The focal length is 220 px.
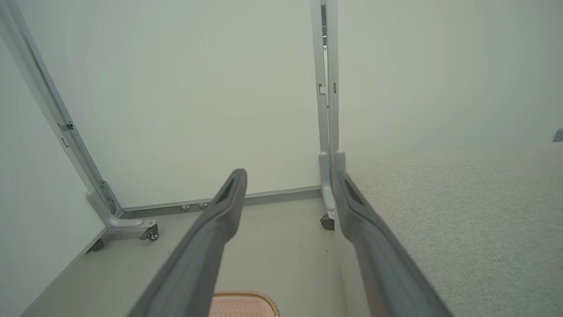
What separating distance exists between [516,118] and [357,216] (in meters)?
1.16

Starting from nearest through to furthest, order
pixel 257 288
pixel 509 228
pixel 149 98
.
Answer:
1. pixel 509 228
2. pixel 257 288
3. pixel 149 98

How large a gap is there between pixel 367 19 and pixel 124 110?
915 mm

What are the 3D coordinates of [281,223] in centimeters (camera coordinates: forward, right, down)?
(87.5, 0.4, 26.7)

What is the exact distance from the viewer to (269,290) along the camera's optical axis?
626 mm

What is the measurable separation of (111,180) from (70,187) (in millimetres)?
187

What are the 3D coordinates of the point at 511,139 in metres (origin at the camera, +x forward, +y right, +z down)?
(0.828, 0.931, -0.072)

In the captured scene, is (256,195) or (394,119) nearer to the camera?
(394,119)

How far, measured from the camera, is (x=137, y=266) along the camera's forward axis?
77.8 cm

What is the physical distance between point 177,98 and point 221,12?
332mm

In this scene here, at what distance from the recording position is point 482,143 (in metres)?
0.84

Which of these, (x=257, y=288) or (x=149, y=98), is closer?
(x=257, y=288)

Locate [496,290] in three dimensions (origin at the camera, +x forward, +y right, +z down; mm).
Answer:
(218, 234, 144)

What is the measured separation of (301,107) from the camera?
0.81 meters

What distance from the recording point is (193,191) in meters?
0.96

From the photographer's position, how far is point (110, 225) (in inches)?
33.91

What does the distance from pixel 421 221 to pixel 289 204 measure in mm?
683

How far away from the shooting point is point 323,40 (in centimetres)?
71.5

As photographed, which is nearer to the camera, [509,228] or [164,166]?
[509,228]

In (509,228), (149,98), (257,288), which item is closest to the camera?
(509,228)

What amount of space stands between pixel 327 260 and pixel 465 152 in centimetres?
48.4

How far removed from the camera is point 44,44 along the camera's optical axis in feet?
2.25

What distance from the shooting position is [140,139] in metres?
0.85
